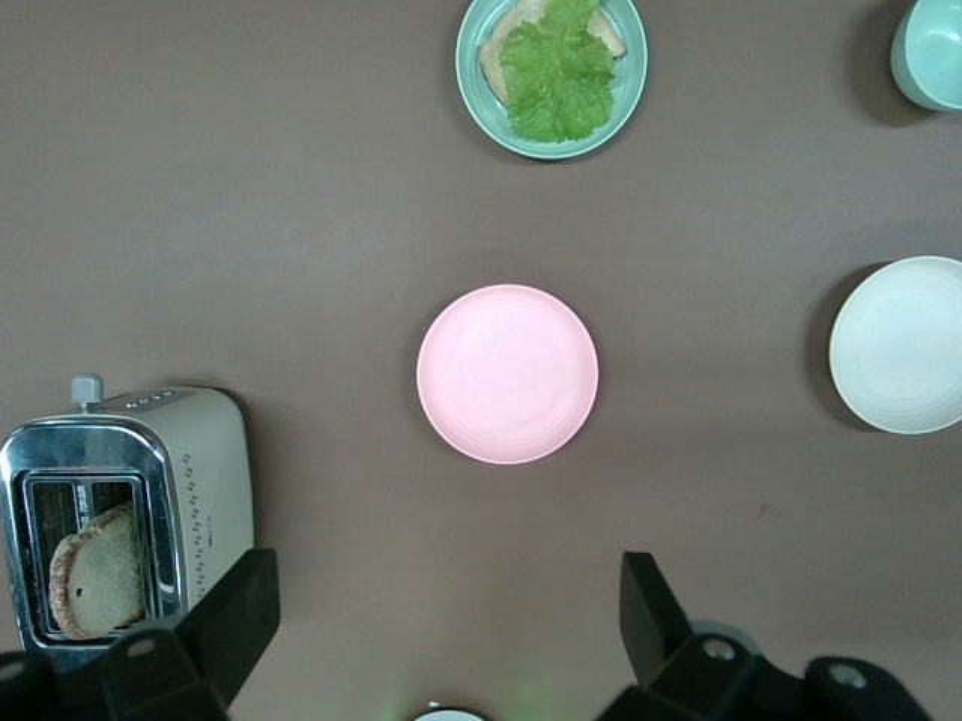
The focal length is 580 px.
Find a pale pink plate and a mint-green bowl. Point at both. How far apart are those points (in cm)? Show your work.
Pale pink plate: pixel (505, 361), depth ≈ 66.1 cm
Mint-green bowl: pixel (926, 45), depth ≈ 60.8 cm
Offset across the image ≈ 55.0 cm
Depth offset = 66.1 − 60.8 = 5.3 cm
Total distance = √(offset across the image² + depth offset²) = √(55.0² + 5.3²) = 55.3 cm
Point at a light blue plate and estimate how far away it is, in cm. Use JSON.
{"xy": [626, 74], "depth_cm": 60.5}
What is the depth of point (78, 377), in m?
0.538
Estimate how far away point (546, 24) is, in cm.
58.3
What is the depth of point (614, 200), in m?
0.640
